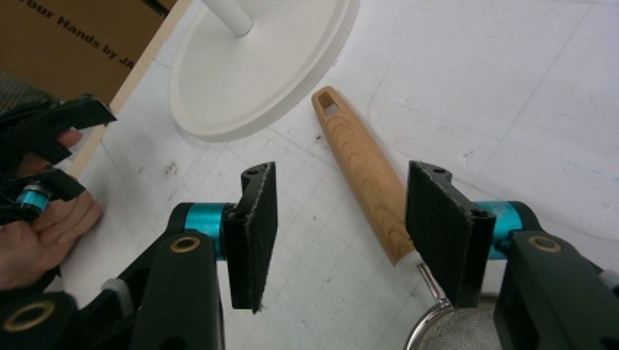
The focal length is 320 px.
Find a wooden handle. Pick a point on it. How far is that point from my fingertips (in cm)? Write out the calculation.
Where the fingertips would meet: pixel (334, 193), depth ≈ 11.2 cm
Wooden handle: pixel (377, 185), depth ≈ 15.9 cm
Ahead = object depth - fingertip depth = 15.9 - 11.2 = 4.7 cm
Right of the fingertips ≈ 2.5 cm
Down from the fingertips ≈ -0.1 cm
Distance = sqrt(ahead^2 + right^2 + down^2) = sqrt(4.7^2 + 2.5^2 + (-0.1)^2) = 5.3 cm
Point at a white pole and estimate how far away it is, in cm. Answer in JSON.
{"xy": [232, 18], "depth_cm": 26.3}
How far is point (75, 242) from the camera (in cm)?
34.3
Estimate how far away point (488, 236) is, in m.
0.067
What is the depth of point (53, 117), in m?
0.255
